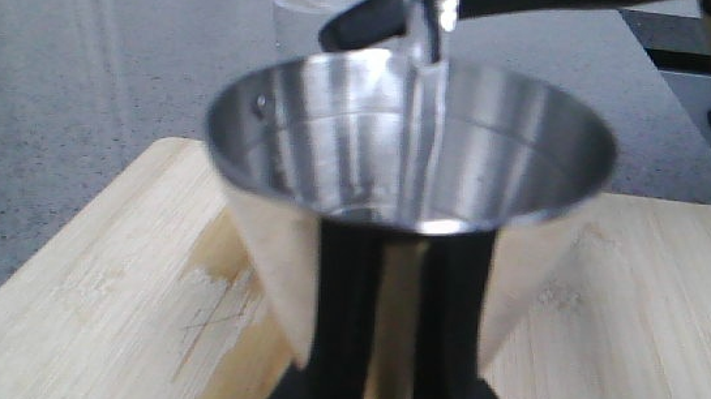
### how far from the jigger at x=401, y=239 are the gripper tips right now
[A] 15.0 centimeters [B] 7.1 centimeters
B

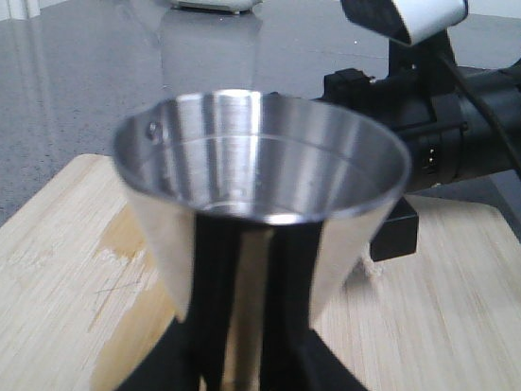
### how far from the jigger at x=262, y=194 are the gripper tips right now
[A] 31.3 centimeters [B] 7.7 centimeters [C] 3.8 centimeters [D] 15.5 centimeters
C

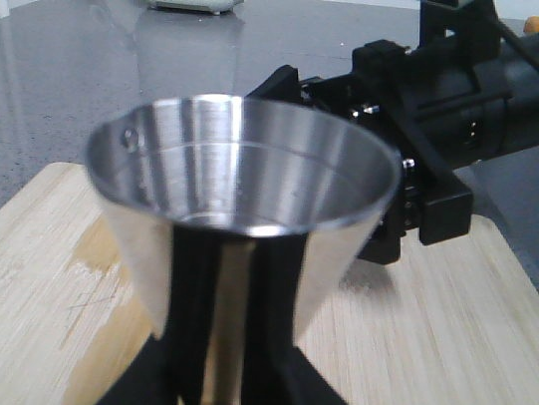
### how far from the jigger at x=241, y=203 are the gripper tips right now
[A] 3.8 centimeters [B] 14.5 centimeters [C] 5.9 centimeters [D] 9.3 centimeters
A

